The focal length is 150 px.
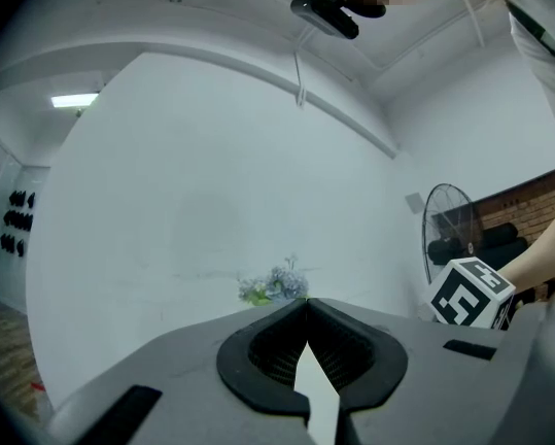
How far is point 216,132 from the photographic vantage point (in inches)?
22.58

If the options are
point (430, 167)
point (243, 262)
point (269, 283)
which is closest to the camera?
point (269, 283)

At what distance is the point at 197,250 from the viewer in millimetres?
433

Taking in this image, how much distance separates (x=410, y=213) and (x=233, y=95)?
1751mm

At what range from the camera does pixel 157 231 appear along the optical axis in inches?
15.73

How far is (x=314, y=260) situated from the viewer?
23.21 inches

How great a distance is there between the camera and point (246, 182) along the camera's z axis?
56.7cm

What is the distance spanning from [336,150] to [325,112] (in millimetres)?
384

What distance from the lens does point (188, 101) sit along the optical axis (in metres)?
0.555

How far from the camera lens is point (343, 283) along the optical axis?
613 mm

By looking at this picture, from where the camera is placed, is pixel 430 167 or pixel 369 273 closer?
pixel 369 273

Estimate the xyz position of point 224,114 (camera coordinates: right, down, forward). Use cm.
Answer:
(-24.7, -47.8, 61.5)

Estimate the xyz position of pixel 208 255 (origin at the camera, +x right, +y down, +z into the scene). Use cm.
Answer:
(-20.3, 9.7, 44.3)

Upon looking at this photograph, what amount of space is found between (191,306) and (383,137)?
2036 mm

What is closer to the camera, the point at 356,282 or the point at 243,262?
the point at 243,262

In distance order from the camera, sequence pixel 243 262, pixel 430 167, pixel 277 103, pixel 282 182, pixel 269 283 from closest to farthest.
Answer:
pixel 269 283
pixel 243 262
pixel 282 182
pixel 277 103
pixel 430 167

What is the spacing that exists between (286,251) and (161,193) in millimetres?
453

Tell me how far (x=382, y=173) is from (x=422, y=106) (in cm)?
110.2

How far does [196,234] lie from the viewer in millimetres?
445

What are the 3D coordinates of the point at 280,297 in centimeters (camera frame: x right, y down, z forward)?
(0.4, 15.4, 30.3)

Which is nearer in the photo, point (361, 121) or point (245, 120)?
point (245, 120)

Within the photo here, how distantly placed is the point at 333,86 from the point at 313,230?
1.431 meters

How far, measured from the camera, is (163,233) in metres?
0.406
